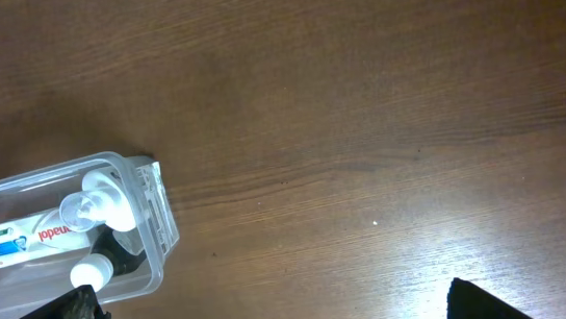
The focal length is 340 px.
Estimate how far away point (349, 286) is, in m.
0.393
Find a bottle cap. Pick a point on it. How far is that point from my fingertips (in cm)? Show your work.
Where the fingertips would meet: pixel (259, 304), depth ≈ 9.5 cm
Bottle cap: pixel (93, 269), depth ≈ 28.8 cm
Ahead = object depth - fingertip depth = 28.8 - 9.5 = 19.3 cm
Right of the fingertips ≈ -14.3 cm
Down from the fingertips ≈ 4.2 cm
Distance = sqrt(ahead^2 + right^2 + down^2) = sqrt(19.3^2 + (-14.3)^2 + 4.2^2) = 24.4 cm
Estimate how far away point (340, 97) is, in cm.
36.1
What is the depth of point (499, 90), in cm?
34.7
